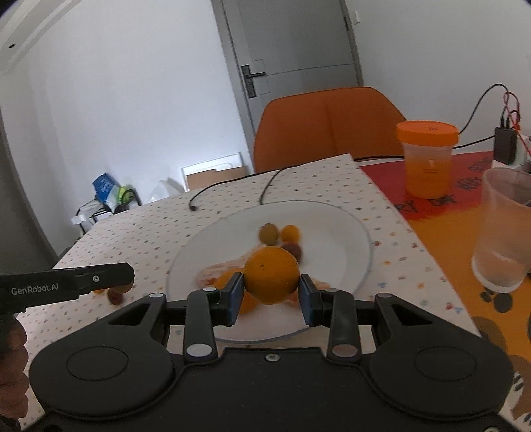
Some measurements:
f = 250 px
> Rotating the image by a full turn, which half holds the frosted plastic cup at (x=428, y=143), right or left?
Right.
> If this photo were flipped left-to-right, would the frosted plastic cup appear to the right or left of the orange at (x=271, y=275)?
Left.
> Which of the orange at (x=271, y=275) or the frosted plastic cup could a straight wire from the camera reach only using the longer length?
The frosted plastic cup.
